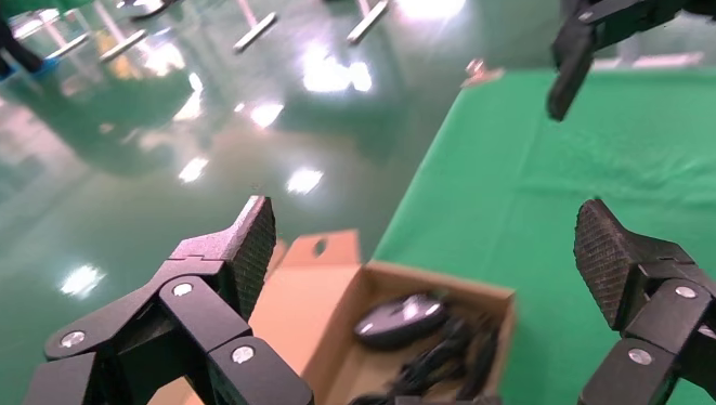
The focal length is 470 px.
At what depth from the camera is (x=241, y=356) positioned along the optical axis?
0.089 m

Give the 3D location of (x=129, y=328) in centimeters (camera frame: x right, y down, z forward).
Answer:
(-4.7, 2.6, 10.3)

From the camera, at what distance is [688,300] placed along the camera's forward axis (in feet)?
0.316

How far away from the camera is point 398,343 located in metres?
0.494

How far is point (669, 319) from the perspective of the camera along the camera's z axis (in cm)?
9.1

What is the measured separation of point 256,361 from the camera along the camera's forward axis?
0.288 feet

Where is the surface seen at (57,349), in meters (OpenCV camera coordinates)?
(-0.057, 0.028, 0.095)

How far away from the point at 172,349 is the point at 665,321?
103 millimetres

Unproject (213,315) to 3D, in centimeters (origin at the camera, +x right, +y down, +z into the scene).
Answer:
(-3.0, 2.3, 10.1)

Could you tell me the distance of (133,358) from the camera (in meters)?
0.101

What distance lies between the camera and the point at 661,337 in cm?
8.6

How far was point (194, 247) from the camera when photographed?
0.129 meters

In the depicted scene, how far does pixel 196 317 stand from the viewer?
0.330 ft
